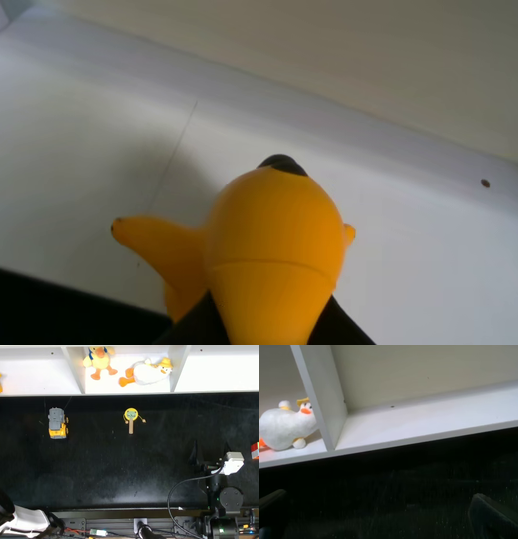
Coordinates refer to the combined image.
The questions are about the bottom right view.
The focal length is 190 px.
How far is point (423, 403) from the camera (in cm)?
44.0
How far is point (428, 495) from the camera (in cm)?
30.9
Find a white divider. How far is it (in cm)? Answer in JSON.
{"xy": [320, 388], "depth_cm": 30.1}
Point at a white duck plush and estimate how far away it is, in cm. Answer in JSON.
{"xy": [283, 429], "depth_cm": 31.9}
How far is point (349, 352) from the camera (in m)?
0.412
